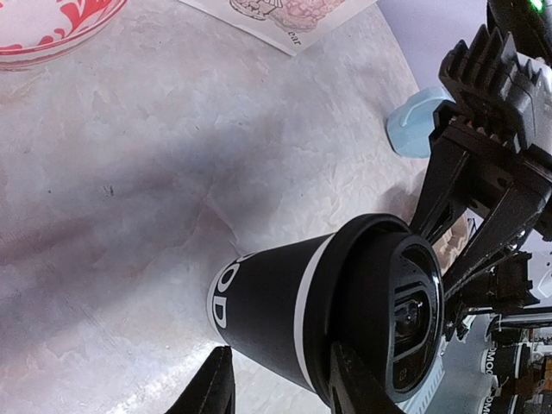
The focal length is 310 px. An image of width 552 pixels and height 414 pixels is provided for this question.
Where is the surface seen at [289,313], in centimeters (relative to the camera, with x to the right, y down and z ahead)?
(0.5, 3.8, 10.6)

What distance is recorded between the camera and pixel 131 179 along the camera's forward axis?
0.544 feet

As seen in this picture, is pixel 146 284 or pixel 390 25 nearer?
pixel 146 284

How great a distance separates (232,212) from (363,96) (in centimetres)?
24.5

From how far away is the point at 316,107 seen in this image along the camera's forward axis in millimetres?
286

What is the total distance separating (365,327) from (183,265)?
0.404 ft

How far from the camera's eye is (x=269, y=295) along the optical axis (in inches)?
4.73

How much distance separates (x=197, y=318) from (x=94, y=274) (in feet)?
0.23

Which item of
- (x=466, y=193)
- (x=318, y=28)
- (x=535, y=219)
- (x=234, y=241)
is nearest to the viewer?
(x=535, y=219)

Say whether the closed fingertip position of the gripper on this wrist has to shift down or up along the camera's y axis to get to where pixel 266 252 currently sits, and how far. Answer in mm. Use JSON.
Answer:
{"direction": "up", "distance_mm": 28}

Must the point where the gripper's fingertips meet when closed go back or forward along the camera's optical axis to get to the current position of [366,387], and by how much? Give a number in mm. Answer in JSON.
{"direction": "back", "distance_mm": 29}

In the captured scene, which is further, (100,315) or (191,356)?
(191,356)

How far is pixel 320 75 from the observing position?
30.2 centimetres

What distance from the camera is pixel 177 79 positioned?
19.5cm

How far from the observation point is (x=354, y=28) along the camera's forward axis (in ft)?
1.26

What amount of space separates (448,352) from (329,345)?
46.2 cm

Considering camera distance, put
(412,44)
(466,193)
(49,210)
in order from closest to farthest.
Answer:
(49,210) < (466,193) < (412,44)

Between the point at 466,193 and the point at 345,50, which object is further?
the point at 345,50

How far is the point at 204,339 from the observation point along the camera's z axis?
177 millimetres

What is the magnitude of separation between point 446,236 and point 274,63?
0.29m

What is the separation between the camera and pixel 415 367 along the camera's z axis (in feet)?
0.35

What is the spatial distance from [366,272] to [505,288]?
44.5 centimetres

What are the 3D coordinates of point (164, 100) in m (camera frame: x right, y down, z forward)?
(-0.075, -0.072, 0.187)

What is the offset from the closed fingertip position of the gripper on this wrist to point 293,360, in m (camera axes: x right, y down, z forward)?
(0.005, 0.004, 0.007)

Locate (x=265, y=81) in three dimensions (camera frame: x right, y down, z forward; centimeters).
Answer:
(-1.0, -10.9, 24.8)

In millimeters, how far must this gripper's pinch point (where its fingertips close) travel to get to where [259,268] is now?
52

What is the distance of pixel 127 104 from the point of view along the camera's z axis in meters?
0.17
